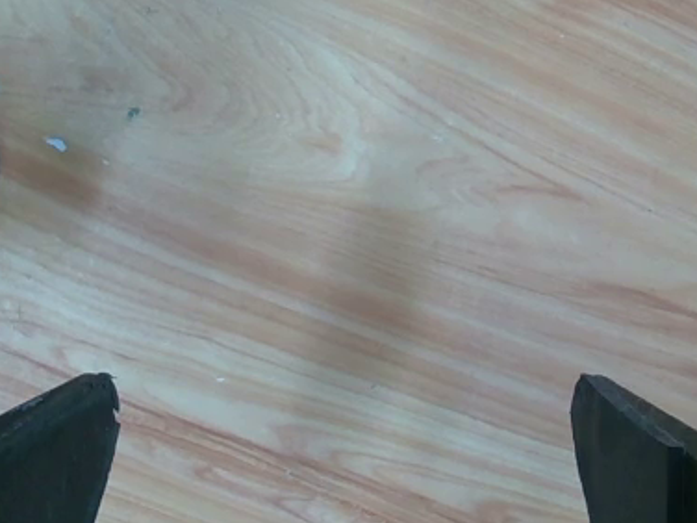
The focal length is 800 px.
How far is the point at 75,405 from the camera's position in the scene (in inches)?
5.15

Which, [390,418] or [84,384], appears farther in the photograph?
[390,418]

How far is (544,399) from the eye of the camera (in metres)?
0.272

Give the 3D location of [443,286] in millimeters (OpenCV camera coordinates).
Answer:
(32, 9, 266)

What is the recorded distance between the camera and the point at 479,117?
0.860 ft

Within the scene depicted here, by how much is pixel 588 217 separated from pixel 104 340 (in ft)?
0.543

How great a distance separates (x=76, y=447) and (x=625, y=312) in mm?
198

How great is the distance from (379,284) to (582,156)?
8.0 centimetres

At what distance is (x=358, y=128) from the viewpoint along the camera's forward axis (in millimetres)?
260

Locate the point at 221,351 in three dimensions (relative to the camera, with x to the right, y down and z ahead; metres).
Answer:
(-0.042, 0.030, 0.264)

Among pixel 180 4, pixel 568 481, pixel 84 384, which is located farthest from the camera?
pixel 568 481

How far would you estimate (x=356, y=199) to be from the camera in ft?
0.860

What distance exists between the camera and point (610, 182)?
10.49 inches

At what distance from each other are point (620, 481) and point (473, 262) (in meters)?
0.150

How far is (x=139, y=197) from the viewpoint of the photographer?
10.16 inches

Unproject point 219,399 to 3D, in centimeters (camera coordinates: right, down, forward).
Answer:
(-4.3, 4.6, 26.5)

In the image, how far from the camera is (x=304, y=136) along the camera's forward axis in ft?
0.851

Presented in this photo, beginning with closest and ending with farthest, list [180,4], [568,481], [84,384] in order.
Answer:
[84,384]
[180,4]
[568,481]

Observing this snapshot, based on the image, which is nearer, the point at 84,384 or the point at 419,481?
the point at 84,384

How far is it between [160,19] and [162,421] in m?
0.129

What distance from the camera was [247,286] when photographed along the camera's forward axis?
0.263 meters

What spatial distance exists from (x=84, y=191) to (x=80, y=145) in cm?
1.5
